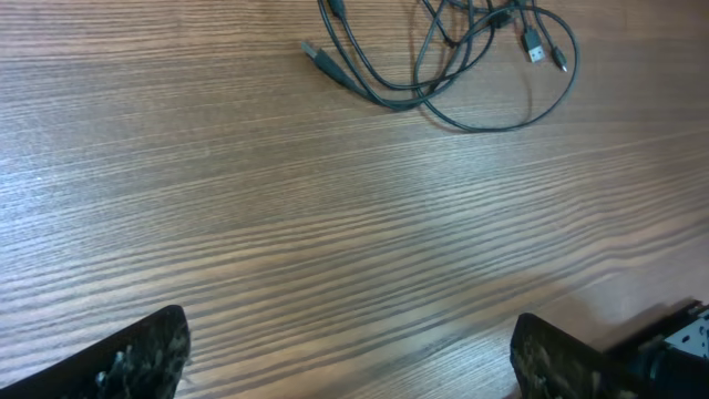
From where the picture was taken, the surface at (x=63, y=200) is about 21.5 centimeters away.
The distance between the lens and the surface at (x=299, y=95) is 26.9 centimeters.
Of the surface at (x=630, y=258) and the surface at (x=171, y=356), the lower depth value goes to the surface at (x=171, y=356).
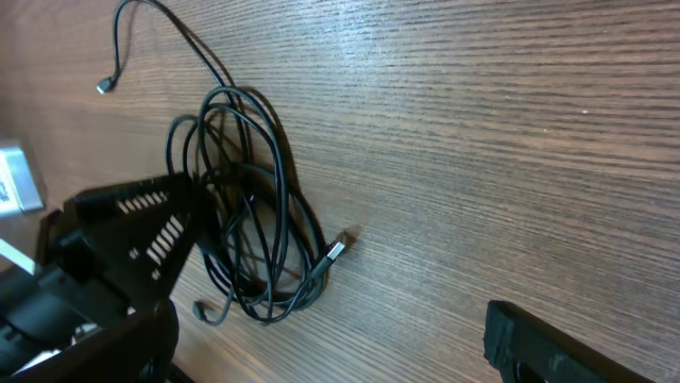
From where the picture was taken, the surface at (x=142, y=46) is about 27.5 centimeters away.
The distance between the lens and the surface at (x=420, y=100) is 15.1 centimeters.
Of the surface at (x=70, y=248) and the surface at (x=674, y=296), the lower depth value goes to the surface at (x=674, y=296).
